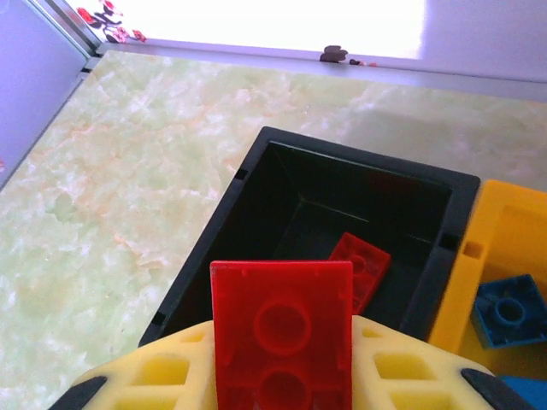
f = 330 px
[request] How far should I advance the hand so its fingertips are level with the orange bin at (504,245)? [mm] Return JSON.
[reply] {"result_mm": 71}
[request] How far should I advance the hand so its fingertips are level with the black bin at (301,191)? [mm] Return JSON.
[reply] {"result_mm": 158}
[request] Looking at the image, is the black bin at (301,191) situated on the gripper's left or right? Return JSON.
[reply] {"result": "right"}
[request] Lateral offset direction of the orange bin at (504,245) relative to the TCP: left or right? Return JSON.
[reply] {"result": "right"}
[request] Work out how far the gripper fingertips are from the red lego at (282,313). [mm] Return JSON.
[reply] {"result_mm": 29}
